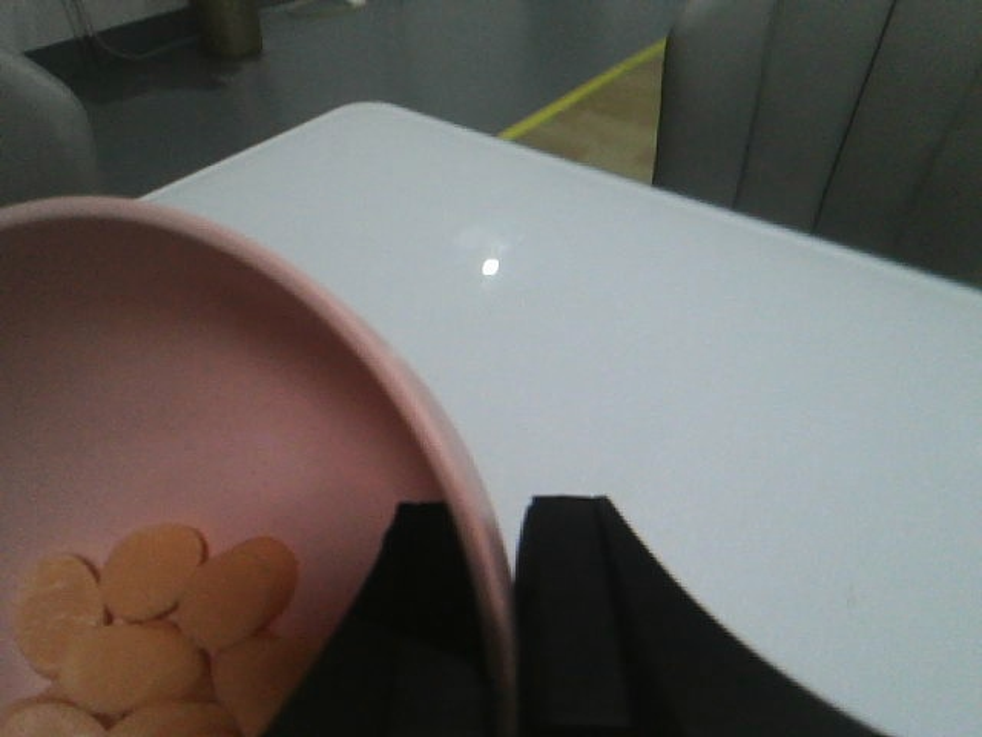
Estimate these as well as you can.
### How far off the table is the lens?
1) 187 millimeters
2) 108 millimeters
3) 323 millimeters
3)

